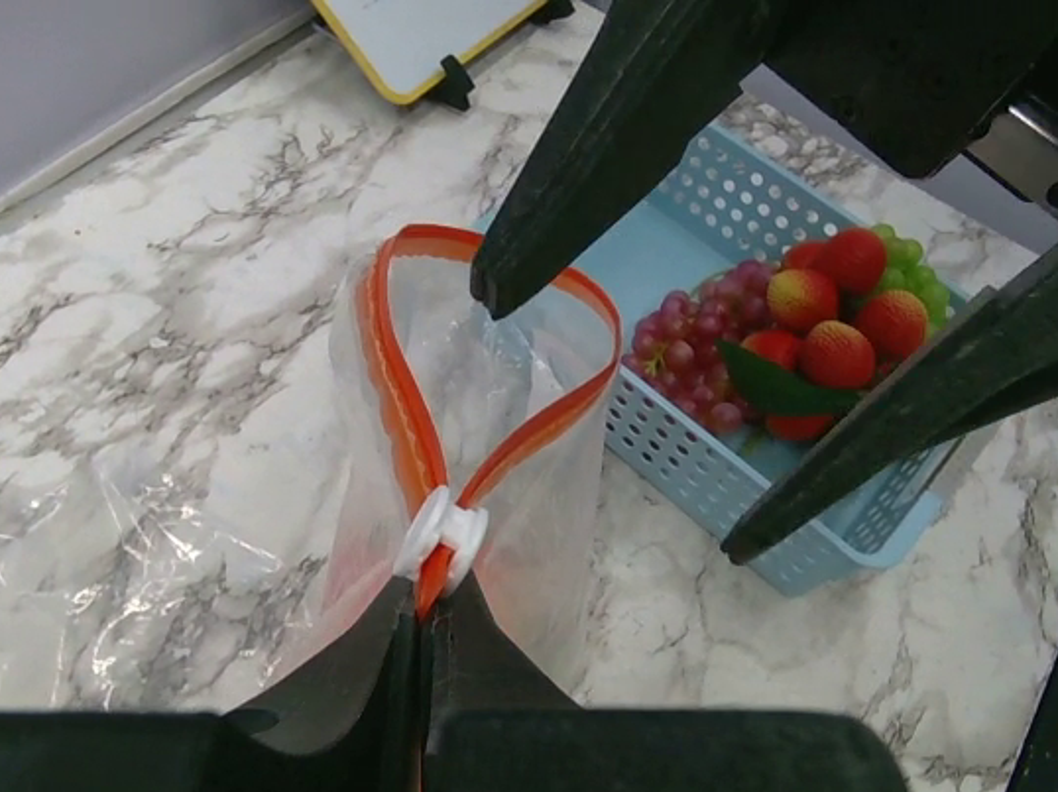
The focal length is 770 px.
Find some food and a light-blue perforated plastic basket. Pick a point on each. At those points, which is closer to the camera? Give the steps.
Food: pixel (836, 354), depth: about 40.9 cm
Light-blue perforated plastic basket: pixel (726, 207), depth: about 54.6 cm
Depths: 40.9 < 54.6
Closer: food
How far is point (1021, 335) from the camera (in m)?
0.092
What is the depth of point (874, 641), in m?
0.451
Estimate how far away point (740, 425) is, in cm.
49.9
